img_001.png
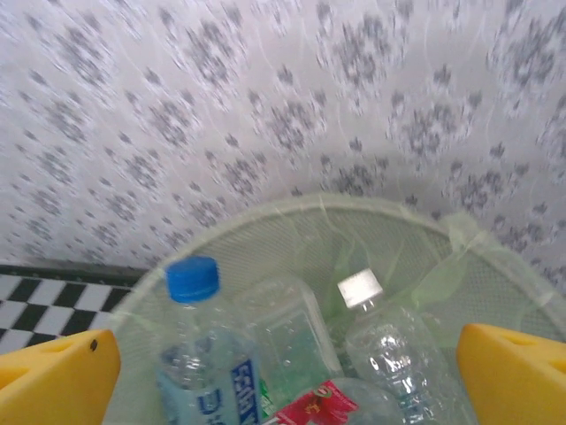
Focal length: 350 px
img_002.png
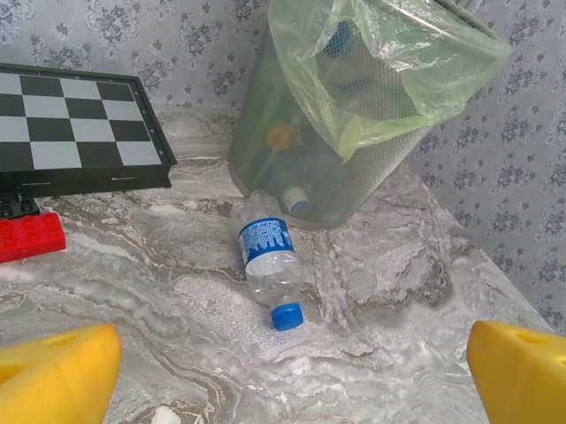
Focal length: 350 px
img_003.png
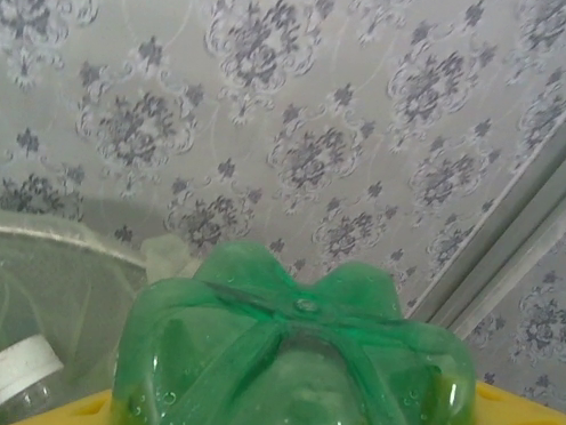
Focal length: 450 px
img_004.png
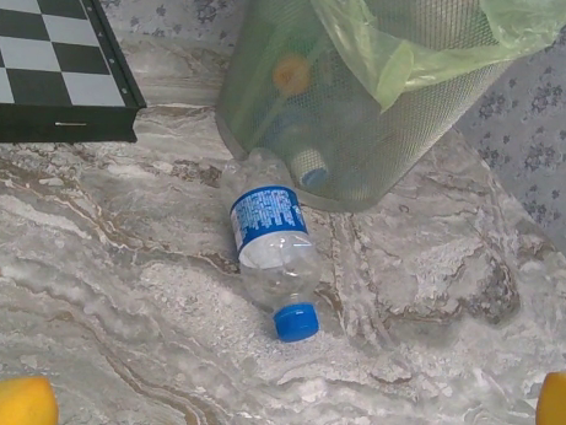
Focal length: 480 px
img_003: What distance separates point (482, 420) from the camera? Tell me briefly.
Along the camera's viewing axis, point (482, 420) is 7.1 centimeters out.
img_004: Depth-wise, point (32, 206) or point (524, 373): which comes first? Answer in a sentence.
In the depth comparison of point (32, 206) and point (524, 373), the closer one is point (32, 206).
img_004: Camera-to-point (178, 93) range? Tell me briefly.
The camera is separated from point (178, 93) by 50.1 centimeters.
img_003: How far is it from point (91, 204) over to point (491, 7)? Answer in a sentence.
A string stretched from point (91, 204) to point (491, 7) would measure 27.1 centimeters.
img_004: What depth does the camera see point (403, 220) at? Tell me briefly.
Judging by eye, point (403, 220) is 52.1 centimeters from the camera.
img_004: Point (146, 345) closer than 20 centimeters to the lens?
no
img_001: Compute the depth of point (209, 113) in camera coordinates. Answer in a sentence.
The estimated depth of point (209, 113) from the camera is 31.0 centimeters.
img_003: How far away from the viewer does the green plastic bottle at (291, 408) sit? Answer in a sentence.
The camera is separated from the green plastic bottle at (291, 408) by 6.7 centimeters.
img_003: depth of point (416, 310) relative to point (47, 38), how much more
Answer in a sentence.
Along the viewing axis, point (416, 310) lies beyond point (47, 38) by 24.4 centimeters.
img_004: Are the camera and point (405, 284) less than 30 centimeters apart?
no
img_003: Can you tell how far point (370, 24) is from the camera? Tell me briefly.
The distance from the camera to point (370, 24) is 25.5 centimeters.
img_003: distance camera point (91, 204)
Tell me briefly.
The camera sees point (91, 204) at a depth of 28.6 centimeters.
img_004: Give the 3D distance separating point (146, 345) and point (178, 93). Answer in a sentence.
A straight line from point (146, 345) to point (178, 93) would be 28.2 centimeters long.
